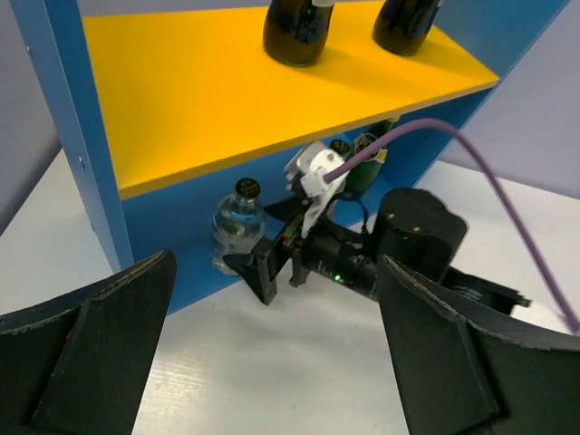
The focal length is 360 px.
* **farther from camera (the surface at (468, 325) vs the surface at (86, 291)):** the surface at (86, 291)
* **the surface at (177, 171) depth (from camera):** 25 centimetres
* **camera depth of the surface at (16, 318):** 8 centimetres
* **Euclidean the surface at (86, 291)–the surface at (294, 391):** 40 centimetres
